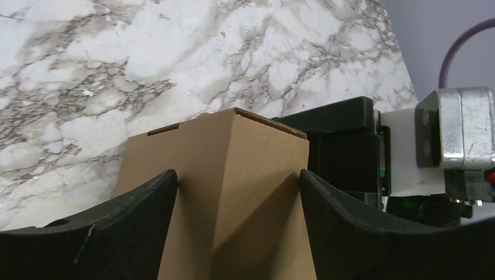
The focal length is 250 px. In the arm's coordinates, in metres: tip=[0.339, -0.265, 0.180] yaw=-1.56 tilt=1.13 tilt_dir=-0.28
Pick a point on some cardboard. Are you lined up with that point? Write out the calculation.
Cardboard: pixel (236, 154)
Going straight down, the gripper lands at: (237, 174)
Gap right in the picture: about -0.012 m
Gap up in the picture: about 0.009 m
Picture right, in the arm's axes = (cos(yaw), sin(yaw)) = (cos(-1.56), sin(-1.56)) = (0.011, -1.000)
Picture up, in the arm's axes = (-sin(yaw), cos(yaw)) = (1.000, 0.011)
Move = gap right * picture right + gap up * picture up = -0.012 * (0.011, -1.000) + 0.009 * (1.000, 0.011) = (0.009, 0.012) m
Goal = tip + move = (0.339, -0.265) + (0.009, 0.012) = (0.348, -0.253) m
Distance to move = sqrt(0.009^2 + 0.012^2) = 0.015 m
Lined up (within 0.02 m)? 0.015 < 0.02, so yes
